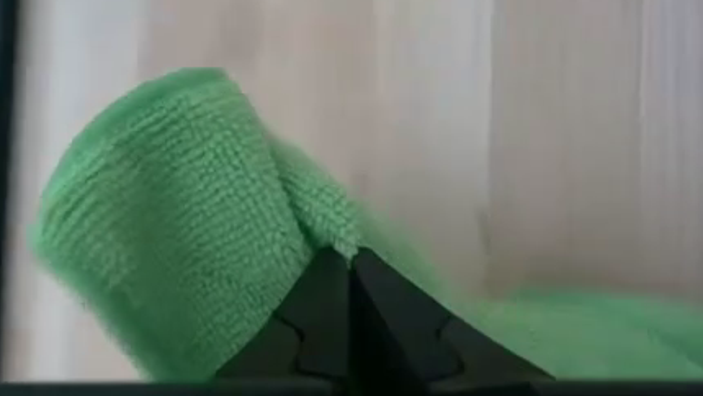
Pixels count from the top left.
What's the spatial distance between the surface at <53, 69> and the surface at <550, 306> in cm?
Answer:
About 30.5 cm.
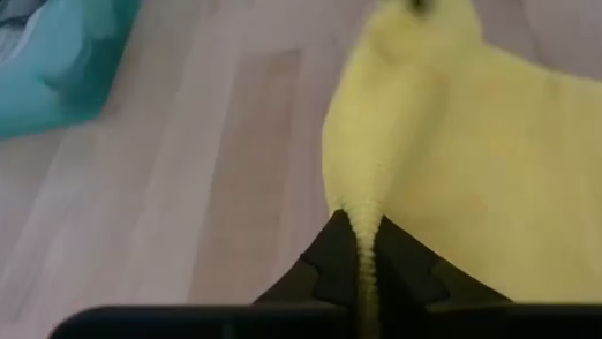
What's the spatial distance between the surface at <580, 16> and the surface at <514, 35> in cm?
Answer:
About 3.5 cm.
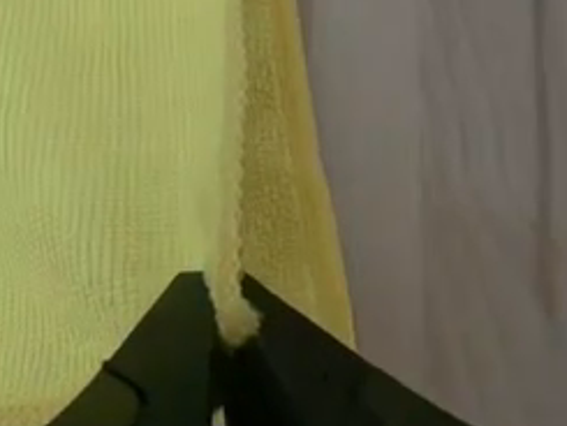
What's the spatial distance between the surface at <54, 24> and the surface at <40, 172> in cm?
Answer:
About 3.8 cm.
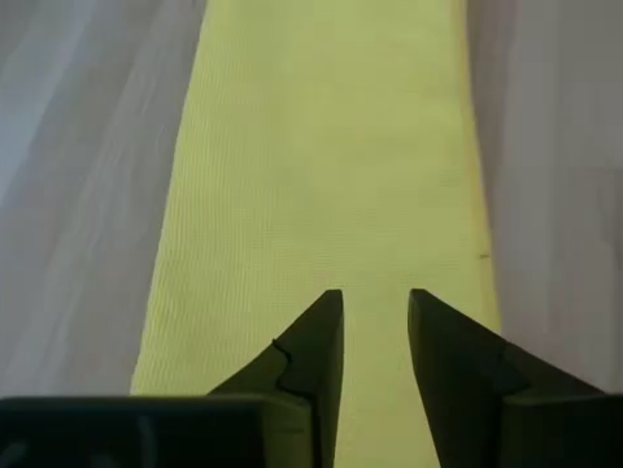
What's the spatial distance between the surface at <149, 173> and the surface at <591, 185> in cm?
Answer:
About 21.2 cm.
